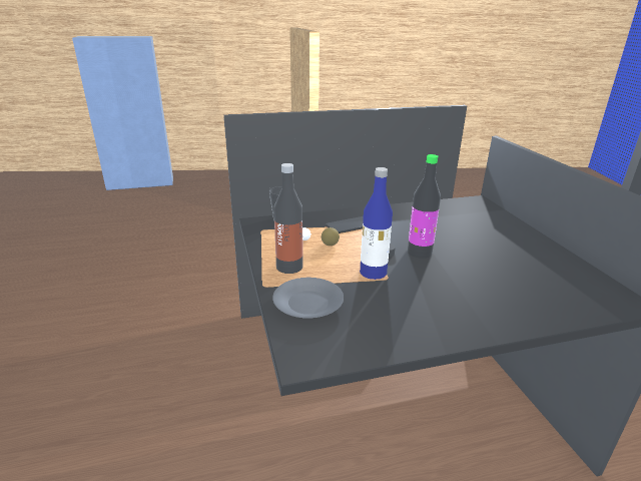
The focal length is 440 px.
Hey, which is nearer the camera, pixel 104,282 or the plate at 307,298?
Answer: plate at 307,298
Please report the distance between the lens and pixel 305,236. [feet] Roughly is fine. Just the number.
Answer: 5
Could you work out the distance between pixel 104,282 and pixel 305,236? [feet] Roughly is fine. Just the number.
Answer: 5
